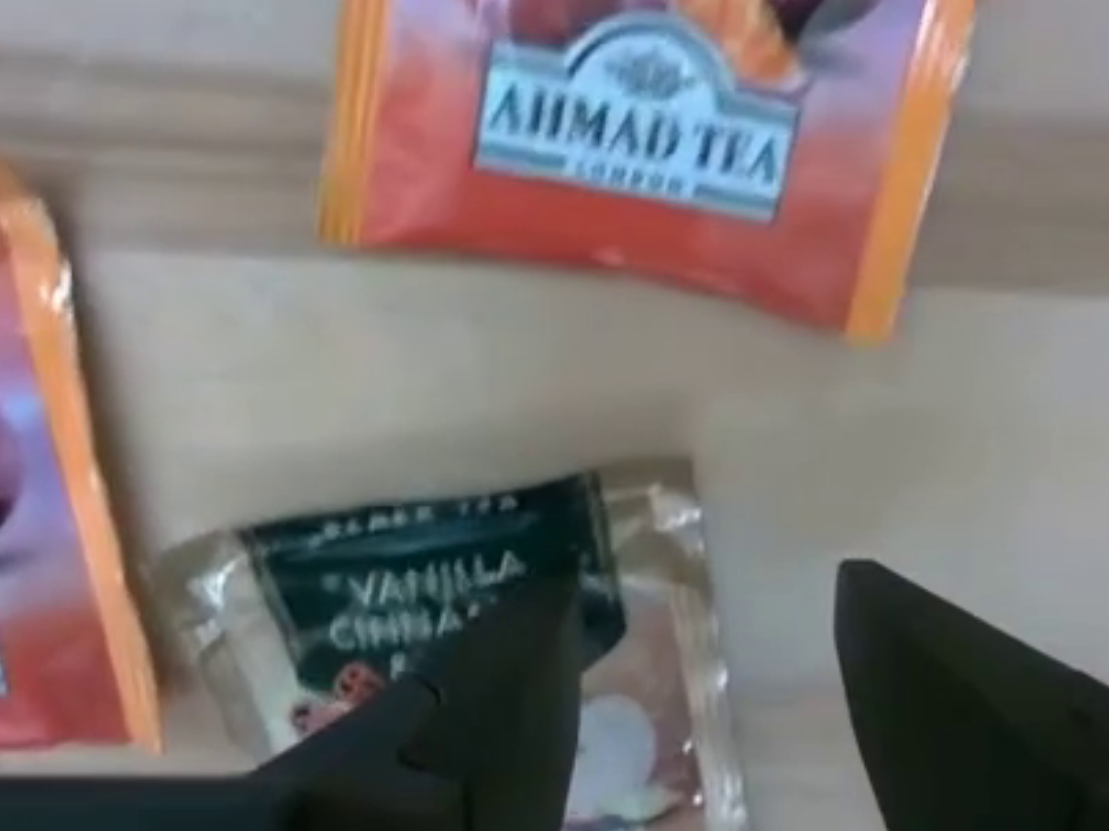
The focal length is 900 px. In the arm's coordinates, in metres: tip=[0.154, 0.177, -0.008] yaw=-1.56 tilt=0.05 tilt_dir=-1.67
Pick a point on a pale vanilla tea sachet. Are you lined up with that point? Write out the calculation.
Pale vanilla tea sachet: pixel (659, 656)
Spot straight below the gripper: (709, 570)
Offset right in the picture ≈ -0.006 m
Offset up in the picture ≈ -0.012 m
Picture right, in the arm's axes = (cos(yaw), sin(yaw)) = (cos(-1.56), sin(-1.56)) = (0.011, -1.000)
Picture up, in the arm's axes = (-sin(yaw), cos(yaw)) = (1.000, 0.011)
Move = offset right · picture right + offset up · picture up = -0.006 · (0.011, -1.000) + (-0.012) · (1.000, 0.011) = (-0.012, 0.006) m
Target = tip + move = (0.154, 0.177) + (-0.012, 0.006) = (0.142, 0.183) m
Distance to move = √((-0.012)² + 0.006²) = 0.013 m
Lined up (within 0.02 m)? 0.013 < 0.02, so yes
